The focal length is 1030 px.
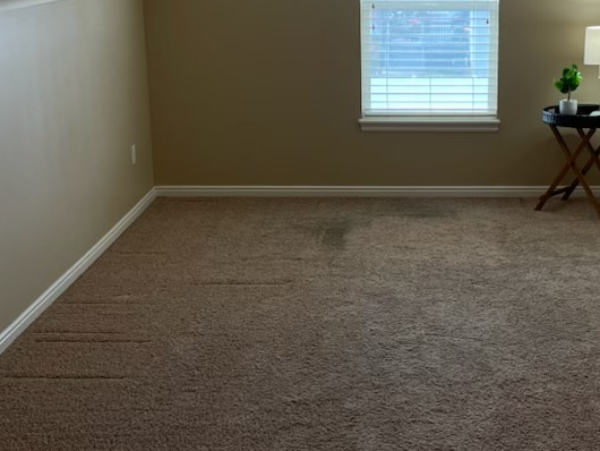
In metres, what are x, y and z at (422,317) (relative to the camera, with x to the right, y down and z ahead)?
(0.52, 0.39, 4.35)

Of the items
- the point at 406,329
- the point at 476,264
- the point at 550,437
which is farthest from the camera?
the point at 476,264

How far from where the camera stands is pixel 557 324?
4216 millimetres

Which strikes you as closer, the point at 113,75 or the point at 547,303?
the point at 547,303

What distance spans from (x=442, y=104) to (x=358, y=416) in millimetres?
3097

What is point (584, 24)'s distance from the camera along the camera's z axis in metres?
5.94

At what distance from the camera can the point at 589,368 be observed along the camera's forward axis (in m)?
3.78

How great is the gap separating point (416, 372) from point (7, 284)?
1.66 meters

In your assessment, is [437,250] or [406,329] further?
[437,250]

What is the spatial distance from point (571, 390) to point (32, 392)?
1914 millimetres

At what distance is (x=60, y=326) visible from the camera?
4424mm

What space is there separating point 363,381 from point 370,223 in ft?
6.82

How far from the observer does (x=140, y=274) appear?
504cm

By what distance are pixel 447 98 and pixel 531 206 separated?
2.74 ft

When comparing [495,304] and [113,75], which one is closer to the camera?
[495,304]

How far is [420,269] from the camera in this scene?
498 cm

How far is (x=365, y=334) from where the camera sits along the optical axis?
4.19m

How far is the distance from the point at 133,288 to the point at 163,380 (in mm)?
1048

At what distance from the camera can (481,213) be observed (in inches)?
232

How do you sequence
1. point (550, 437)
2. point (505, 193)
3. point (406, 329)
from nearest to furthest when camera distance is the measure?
point (550, 437) → point (406, 329) → point (505, 193)

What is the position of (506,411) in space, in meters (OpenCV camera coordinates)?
(0.70, 0.63, 3.48)

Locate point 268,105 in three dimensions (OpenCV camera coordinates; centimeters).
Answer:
(-18, -72, 626)

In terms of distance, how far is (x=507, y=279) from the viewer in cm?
478
